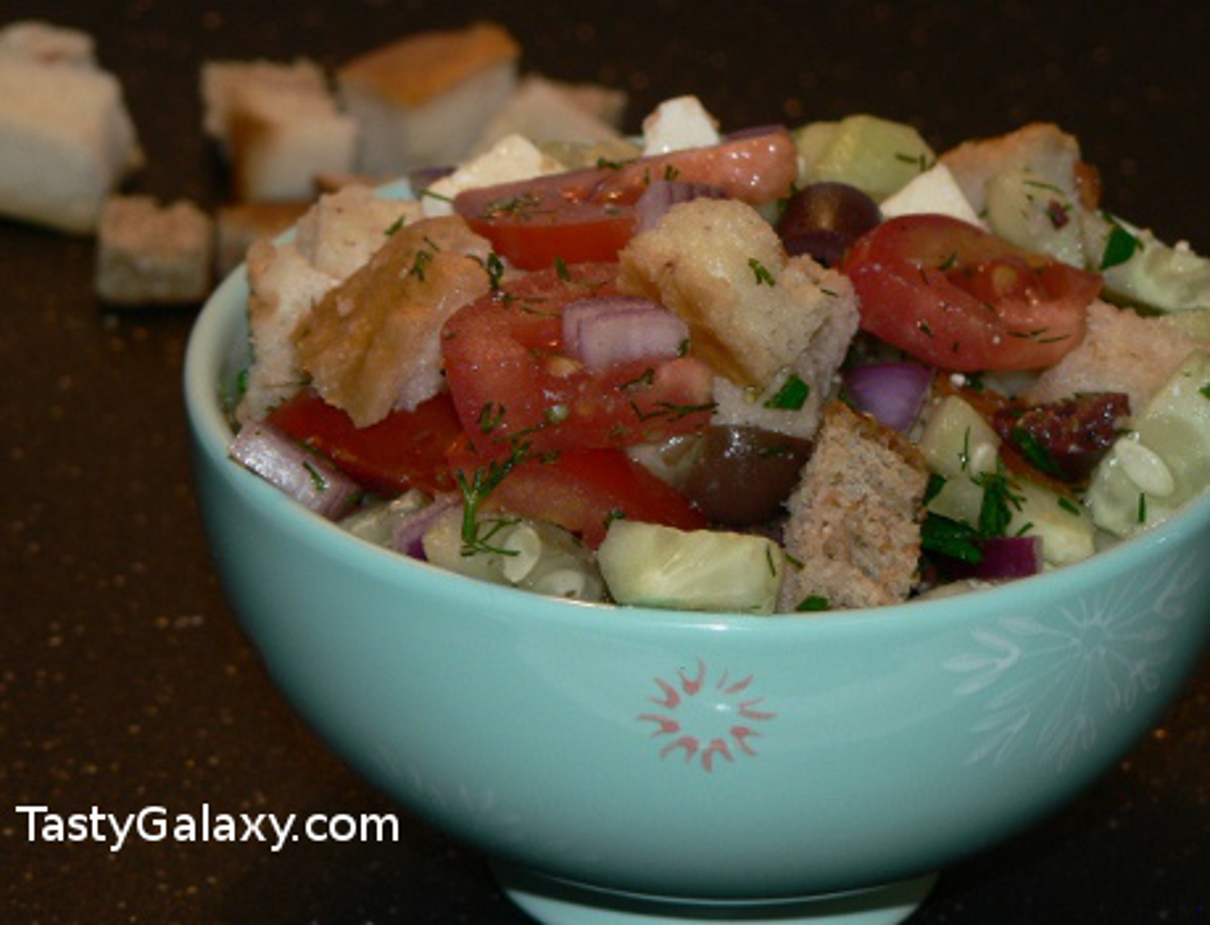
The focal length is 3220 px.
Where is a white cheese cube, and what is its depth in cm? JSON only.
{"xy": [489, 172], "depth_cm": 44.4}
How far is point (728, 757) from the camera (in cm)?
37.7
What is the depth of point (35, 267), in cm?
60.8
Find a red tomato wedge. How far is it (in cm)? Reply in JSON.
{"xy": [615, 196], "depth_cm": 42.5}
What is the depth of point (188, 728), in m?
0.470
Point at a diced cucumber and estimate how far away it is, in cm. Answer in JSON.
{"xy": [691, 567], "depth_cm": 37.3}
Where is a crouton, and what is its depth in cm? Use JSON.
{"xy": [747, 309], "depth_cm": 39.2}
